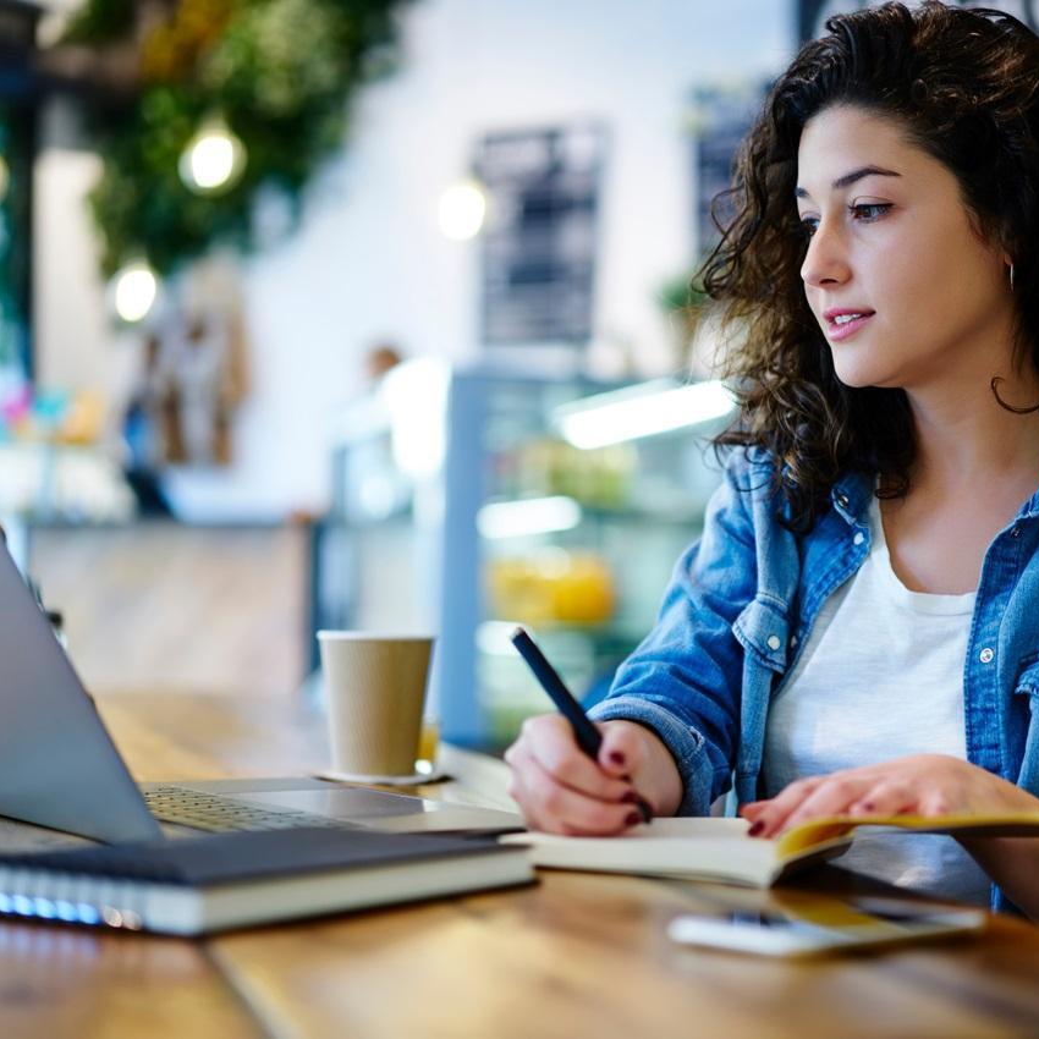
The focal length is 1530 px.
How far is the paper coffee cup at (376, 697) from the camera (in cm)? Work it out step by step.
Endpoints: (375, 633), (375, 779)
True size ≈ 13.4 cm
Size in the image = 779 - 633 = 146 px
Depth = focal length × true size / size in the image = 1530 × 13.4 / 146 = 140.4 cm
